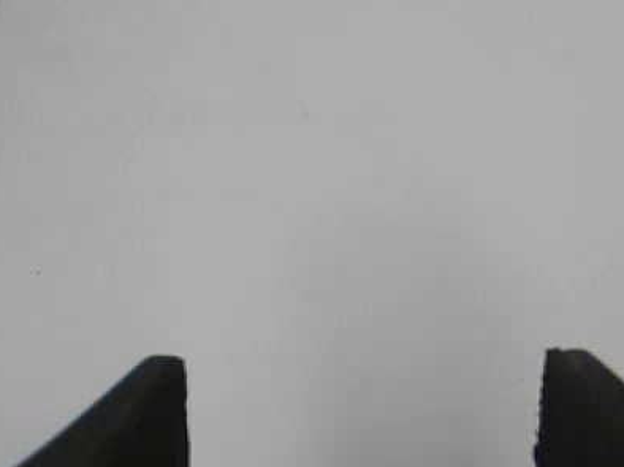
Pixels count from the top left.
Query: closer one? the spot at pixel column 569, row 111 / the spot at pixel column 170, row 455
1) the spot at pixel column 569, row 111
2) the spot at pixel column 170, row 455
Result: 2) the spot at pixel column 170, row 455
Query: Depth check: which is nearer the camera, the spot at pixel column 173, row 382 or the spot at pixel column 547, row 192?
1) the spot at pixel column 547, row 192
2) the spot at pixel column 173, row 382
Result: 2) the spot at pixel column 173, row 382
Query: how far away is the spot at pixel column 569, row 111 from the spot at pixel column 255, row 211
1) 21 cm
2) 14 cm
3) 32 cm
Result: 1) 21 cm
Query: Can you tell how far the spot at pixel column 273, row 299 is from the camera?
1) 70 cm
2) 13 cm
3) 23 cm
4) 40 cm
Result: 4) 40 cm
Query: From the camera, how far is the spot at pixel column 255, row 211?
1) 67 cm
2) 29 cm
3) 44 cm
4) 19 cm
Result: 3) 44 cm
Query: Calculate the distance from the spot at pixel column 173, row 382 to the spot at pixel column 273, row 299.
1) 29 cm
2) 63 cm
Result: 1) 29 cm
